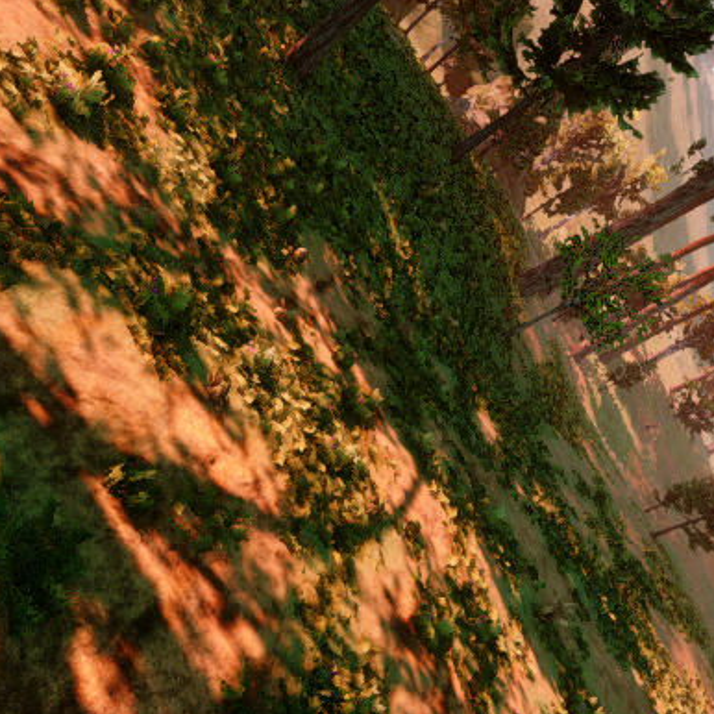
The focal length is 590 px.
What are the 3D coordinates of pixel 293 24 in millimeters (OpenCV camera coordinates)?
(-1749, -8355, 16177)

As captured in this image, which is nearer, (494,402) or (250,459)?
(250,459)

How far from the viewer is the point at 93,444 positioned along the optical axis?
4.94 m

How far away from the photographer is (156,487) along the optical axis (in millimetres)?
5092

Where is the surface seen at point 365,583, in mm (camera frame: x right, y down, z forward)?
(94, 2917, 7319)

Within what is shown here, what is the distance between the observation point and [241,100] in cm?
1201

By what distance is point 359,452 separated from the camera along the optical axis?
9.17 m

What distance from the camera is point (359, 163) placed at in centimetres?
1624

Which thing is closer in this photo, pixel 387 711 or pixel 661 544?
pixel 387 711

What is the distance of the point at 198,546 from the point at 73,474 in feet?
4.49

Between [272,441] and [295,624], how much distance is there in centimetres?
232

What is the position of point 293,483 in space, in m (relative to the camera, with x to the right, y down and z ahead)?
(-0.81, 1.60, 7.15)

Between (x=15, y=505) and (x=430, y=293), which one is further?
(x=430, y=293)

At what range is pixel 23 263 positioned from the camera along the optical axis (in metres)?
5.46

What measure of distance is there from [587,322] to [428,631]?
16.2 metres

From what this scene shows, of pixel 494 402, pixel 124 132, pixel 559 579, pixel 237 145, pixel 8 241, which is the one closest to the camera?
pixel 8 241

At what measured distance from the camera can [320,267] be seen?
1236 cm

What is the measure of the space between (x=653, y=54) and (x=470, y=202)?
6.98 meters

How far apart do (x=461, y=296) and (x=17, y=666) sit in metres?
18.1

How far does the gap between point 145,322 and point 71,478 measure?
229 cm

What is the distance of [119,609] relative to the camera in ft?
14.0

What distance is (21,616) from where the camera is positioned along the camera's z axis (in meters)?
3.61

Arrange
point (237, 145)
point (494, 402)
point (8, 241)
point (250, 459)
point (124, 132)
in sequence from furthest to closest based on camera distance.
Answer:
point (494, 402) → point (237, 145) → point (124, 132) → point (250, 459) → point (8, 241)
